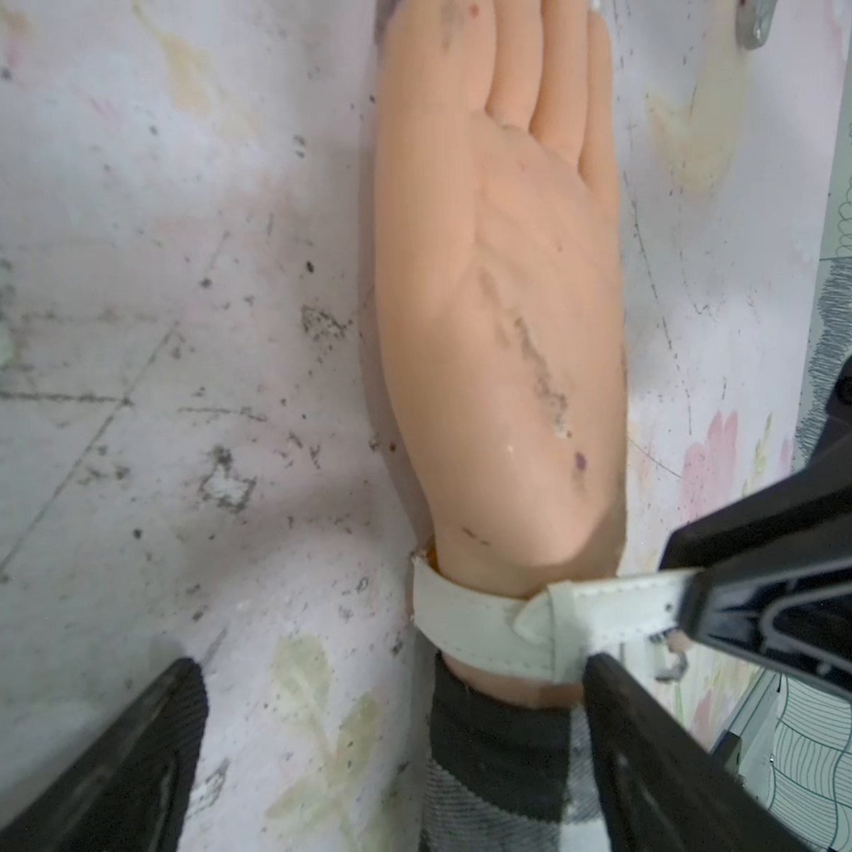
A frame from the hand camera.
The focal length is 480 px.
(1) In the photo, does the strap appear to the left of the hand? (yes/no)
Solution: no
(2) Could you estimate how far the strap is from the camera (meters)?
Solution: 0.095 meters
